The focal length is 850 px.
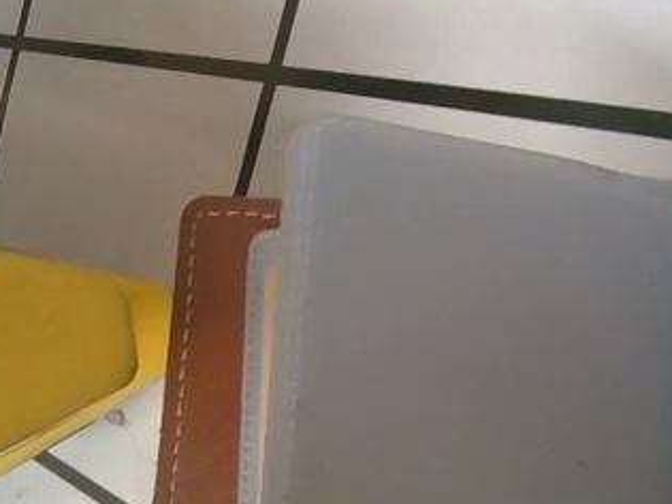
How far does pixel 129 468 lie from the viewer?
187 mm

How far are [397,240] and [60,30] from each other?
16.7cm

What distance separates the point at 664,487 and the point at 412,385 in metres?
0.039

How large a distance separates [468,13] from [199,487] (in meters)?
0.092

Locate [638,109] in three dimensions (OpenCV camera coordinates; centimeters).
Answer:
(4.6, -2.1, 13.0)

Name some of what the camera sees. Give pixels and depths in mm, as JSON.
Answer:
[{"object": "whitish credit card", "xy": [468, 462], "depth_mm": 91}]

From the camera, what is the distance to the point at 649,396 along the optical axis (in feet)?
0.340

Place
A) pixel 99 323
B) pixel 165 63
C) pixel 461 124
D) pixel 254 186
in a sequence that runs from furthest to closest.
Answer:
pixel 165 63, pixel 254 186, pixel 461 124, pixel 99 323

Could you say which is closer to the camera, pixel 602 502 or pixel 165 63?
pixel 602 502

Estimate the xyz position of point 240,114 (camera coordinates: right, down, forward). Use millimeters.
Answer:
(-20, -28, 183)

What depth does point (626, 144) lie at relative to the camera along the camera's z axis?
5.13 inches

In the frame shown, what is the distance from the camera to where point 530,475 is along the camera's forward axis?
3.69 inches

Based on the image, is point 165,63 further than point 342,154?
Yes

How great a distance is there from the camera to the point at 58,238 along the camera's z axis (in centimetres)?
21.6

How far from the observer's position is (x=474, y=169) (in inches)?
3.85

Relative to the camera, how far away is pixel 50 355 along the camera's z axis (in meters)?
0.109

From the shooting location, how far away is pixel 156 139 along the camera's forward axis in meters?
0.199
